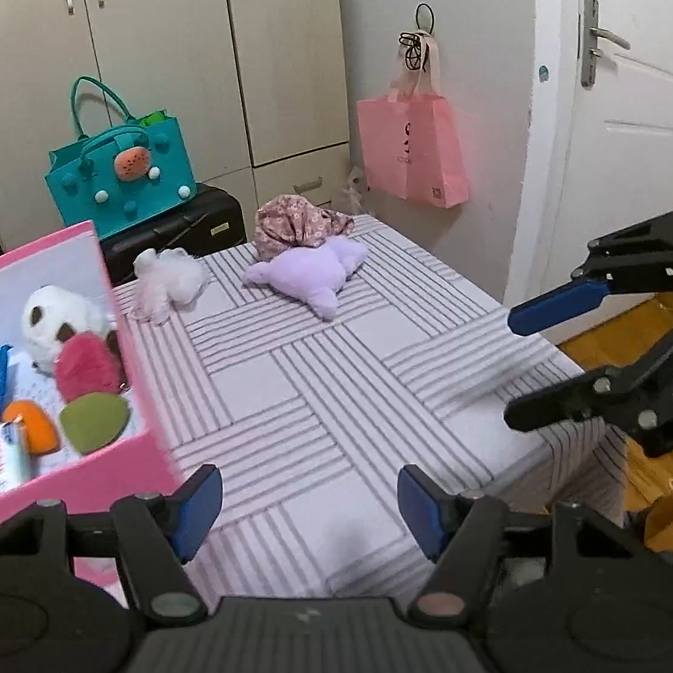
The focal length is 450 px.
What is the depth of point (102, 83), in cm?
76.9
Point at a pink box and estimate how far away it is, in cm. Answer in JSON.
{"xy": [106, 472], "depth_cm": 17.5}
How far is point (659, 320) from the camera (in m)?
1.29
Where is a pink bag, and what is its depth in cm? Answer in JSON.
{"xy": [413, 152], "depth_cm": 95.9}
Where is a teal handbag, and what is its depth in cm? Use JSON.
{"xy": [118, 171], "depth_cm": 76.1}
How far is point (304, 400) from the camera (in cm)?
33.2
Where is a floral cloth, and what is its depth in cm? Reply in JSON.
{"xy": [294, 222], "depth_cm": 41.7}
